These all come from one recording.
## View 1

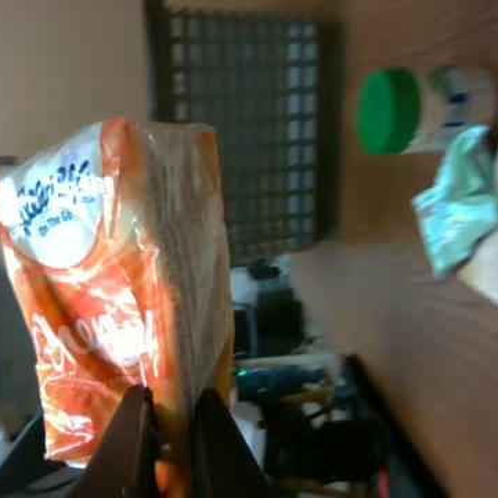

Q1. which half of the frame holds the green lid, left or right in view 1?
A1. right

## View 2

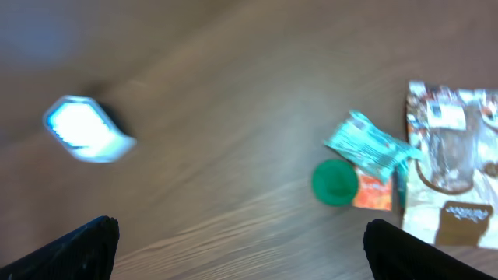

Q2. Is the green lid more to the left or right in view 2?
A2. right

